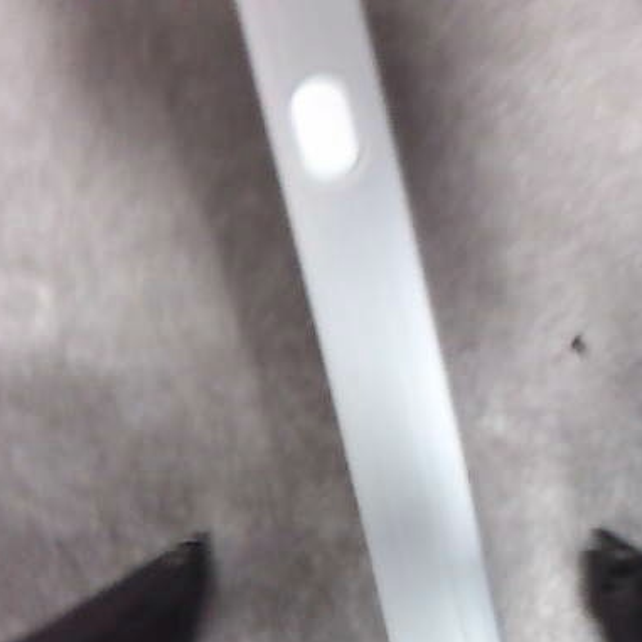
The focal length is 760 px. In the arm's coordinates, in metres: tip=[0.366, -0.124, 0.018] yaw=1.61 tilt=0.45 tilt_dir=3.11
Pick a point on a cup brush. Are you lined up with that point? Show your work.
Cup brush: at (371, 388)
Where the gripper would land: (397, 558)
Error right in the picture ≈ -0.005 m
Error up in the picture ≈ 0.028 m
Picture right, in the arm's axes = (cos(yaw), sin(yaw)) = (cos(1.61), sin(1.61)) = (-0.039, 0.999)
Picture up, in the arm's axes = (-sin(yaw), cos(yaw)) = (-0.999, -0.039)
Move = error right · picture right + error up · picture up = -0.005 · (-0.039, 0.999) + 0.028 · (-0.999, -0.039) = (-0.028, -0.006) m
Target = tip + move = (0.366, -0.124) + (-0.028, -0.006) = (0.338, -0.130) m
Distance to move = √((-0.028)² + (-0.006)²) = 0.029 m
Lined up (within 0.02 m)? 0.029 ≥ 0.02, so no
